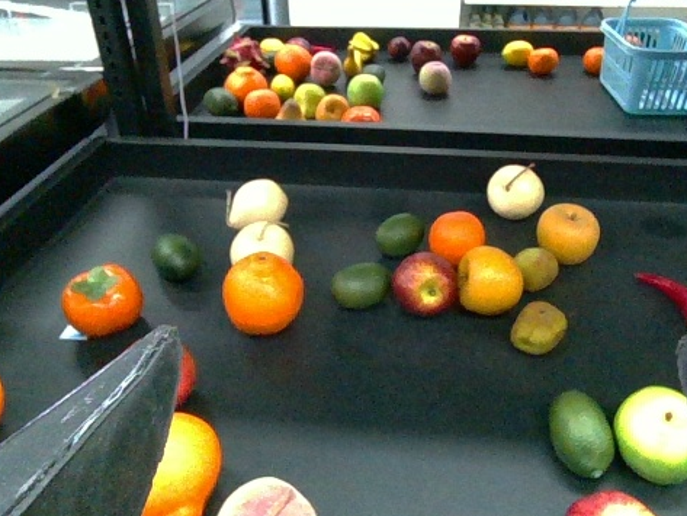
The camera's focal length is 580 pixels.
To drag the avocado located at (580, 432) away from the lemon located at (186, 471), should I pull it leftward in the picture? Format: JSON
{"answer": "no"}
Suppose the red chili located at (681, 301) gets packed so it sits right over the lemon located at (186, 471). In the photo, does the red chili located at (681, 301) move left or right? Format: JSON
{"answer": "left"}
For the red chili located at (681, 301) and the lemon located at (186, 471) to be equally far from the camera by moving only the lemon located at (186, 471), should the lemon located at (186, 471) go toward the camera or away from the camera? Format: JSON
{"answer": "away from the camera"}
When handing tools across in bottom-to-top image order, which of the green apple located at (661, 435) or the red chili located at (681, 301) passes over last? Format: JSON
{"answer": "the red chili"}
